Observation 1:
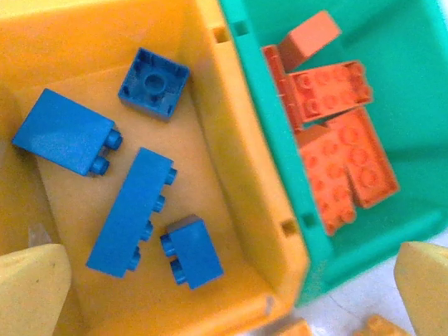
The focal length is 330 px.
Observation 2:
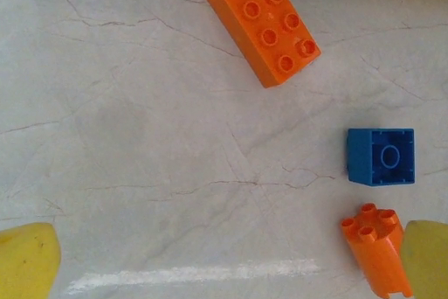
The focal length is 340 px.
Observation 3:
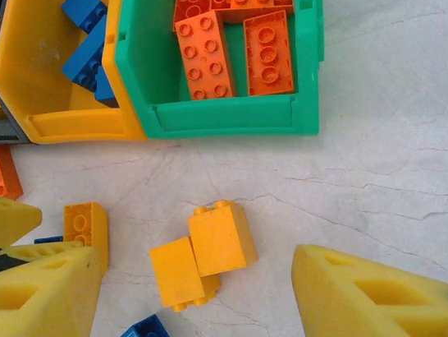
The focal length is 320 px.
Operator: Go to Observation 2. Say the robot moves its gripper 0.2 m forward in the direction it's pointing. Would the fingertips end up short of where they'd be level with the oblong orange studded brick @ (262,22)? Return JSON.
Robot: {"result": false}
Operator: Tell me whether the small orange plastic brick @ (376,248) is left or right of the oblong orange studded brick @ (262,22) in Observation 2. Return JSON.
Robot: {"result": "right"}
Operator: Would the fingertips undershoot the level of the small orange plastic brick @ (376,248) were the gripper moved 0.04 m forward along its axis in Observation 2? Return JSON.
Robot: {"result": true}
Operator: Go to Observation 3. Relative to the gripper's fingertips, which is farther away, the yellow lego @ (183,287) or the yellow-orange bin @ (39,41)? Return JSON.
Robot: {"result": "yellow-orange bin"}
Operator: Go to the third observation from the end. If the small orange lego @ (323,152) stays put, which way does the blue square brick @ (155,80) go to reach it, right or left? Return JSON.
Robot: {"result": "right"}
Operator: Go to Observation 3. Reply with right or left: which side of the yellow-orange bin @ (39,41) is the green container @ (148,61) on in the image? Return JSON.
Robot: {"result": "right"}
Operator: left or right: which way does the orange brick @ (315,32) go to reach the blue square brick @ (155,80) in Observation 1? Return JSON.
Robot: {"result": "left"}
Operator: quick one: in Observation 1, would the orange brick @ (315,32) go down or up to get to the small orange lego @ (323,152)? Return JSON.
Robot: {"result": "down"}
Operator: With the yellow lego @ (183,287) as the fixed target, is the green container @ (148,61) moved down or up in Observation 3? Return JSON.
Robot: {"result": "down"}
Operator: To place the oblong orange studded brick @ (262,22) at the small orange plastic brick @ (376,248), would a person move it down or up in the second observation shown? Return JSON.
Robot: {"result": "down"}
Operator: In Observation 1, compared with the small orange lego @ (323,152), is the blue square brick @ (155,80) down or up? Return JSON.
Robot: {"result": "up"}
